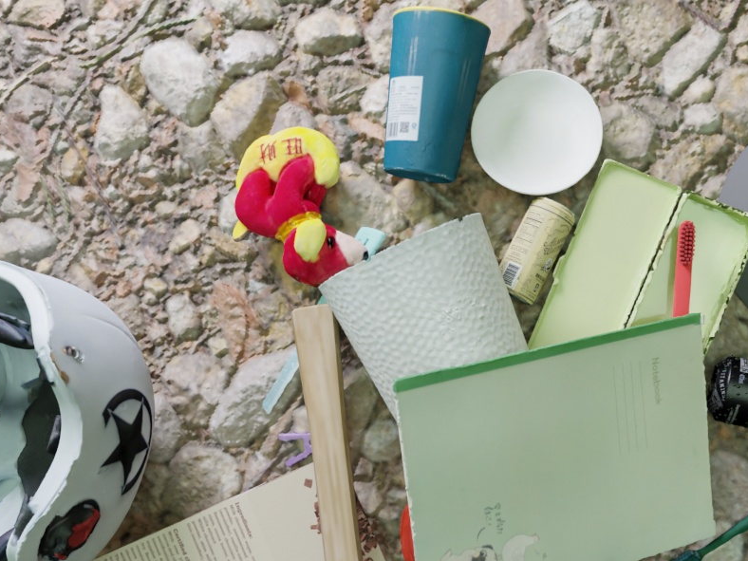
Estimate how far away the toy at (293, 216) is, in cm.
69.6
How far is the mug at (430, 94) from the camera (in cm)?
68.7
